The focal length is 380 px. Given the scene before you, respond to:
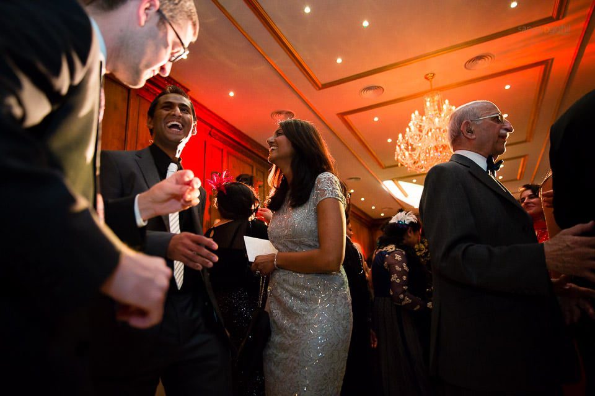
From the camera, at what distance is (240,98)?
605 cm

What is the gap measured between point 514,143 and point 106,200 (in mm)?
8704

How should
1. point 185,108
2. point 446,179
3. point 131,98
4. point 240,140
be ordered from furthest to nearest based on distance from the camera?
point 240,140, point 131,98, point 185,108, point 446,179

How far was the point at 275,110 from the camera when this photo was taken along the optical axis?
6.47 meters

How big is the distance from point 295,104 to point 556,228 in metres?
5.00

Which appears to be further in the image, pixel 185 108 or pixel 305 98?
pixel 305 98

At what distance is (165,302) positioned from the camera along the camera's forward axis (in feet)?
4.55

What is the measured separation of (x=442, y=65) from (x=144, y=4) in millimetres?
5269

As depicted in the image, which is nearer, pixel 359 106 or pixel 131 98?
pixel 131 98

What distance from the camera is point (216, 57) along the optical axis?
16.2 ft

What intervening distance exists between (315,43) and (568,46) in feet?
11.2

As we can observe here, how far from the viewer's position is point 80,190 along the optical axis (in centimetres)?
69

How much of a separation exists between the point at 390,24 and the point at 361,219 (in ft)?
37.9

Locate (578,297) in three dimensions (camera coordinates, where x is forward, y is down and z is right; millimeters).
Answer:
(1471, 386, 1091)

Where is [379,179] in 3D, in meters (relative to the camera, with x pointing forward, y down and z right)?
(10.51, -0.52, 2.26)

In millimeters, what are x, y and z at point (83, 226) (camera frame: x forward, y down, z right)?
(520, 40, -293)

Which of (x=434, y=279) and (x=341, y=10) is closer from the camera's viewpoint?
(x=434, y=279)

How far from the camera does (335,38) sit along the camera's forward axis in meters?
4.67

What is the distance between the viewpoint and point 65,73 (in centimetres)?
58

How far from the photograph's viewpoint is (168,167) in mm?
1714

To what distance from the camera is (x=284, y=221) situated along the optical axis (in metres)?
1.92

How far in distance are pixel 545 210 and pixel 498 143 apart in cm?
43

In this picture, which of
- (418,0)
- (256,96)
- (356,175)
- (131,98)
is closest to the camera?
(418,0)
